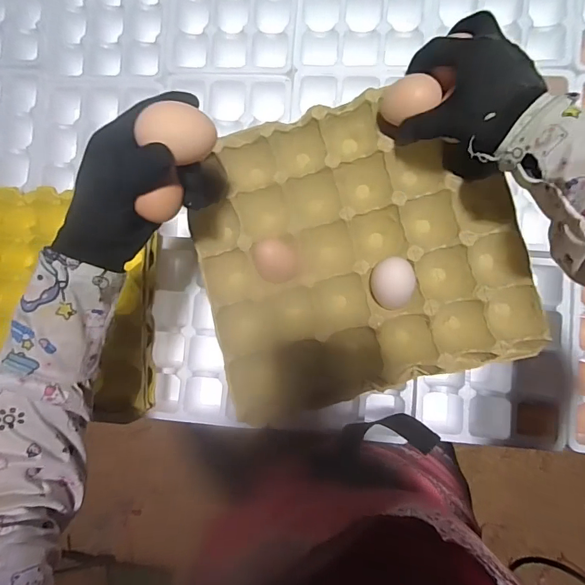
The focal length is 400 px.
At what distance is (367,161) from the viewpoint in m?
0.384

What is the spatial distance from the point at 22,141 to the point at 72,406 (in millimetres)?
495

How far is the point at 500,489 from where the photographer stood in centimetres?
131.4

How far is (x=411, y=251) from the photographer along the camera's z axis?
366mm

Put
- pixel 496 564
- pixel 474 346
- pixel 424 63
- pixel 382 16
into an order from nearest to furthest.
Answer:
1. pixel 496 564
2. pixel 424 63
3. pixel 474 346
4. pixel 382 16

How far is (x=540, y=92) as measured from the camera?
10.76 inches

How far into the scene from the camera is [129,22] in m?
0.598

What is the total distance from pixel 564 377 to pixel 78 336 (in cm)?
54.7

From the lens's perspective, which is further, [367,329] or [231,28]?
[231,28]

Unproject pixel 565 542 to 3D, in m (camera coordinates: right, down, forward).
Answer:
(0.811, 0.742, 1.200)

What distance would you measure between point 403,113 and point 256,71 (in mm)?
314

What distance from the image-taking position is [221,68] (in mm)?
576

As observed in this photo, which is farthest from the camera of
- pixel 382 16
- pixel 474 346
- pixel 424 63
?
pixel 382 16

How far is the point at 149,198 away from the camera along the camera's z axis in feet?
0.925

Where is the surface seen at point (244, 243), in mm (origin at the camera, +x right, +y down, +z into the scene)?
(-45, -46, 378)

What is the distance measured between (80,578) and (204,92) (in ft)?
5.421

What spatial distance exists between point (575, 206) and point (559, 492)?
129.4 cm

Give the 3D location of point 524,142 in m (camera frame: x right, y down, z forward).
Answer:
(0.158, -0.102, 0.275)

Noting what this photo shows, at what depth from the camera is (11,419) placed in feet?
0.940

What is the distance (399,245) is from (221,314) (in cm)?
18.7

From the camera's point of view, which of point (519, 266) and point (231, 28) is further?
point (231, 28)

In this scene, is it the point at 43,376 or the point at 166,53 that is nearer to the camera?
the point at 43,376

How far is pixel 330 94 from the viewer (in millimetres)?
559
